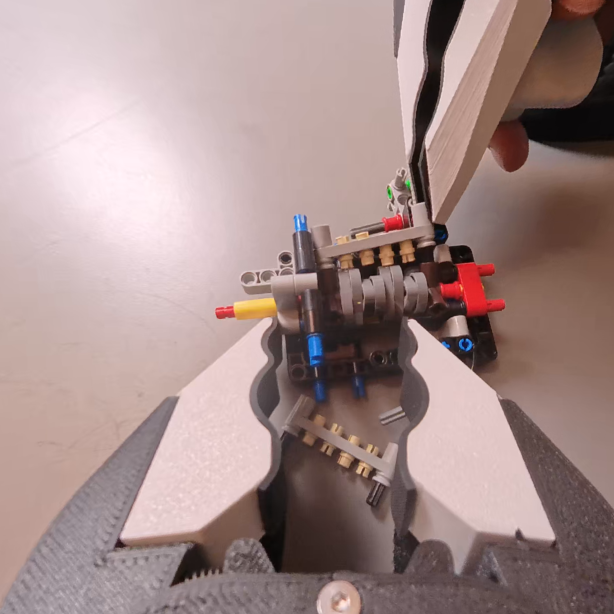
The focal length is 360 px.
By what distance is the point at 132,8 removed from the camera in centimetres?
26.6

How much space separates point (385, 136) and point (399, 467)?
19.5cm

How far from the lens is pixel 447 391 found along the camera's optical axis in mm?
90

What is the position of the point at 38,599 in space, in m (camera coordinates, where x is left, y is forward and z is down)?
(0.039, 0.052, 0.044)

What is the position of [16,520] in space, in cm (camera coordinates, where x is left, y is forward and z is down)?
(10.3, 13.2, 7.8)

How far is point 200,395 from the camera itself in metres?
0.094

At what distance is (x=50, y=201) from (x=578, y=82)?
0.229 m

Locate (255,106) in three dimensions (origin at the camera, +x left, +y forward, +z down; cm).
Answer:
(2.6, 22.7, -10.9)

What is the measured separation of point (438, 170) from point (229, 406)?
0.106 meters

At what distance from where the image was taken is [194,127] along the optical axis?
0.220 metres

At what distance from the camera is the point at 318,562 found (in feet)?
0.397

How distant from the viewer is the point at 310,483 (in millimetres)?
134

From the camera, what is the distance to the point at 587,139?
210 millimetres

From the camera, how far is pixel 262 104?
22.8cm

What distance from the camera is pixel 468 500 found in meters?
0.061
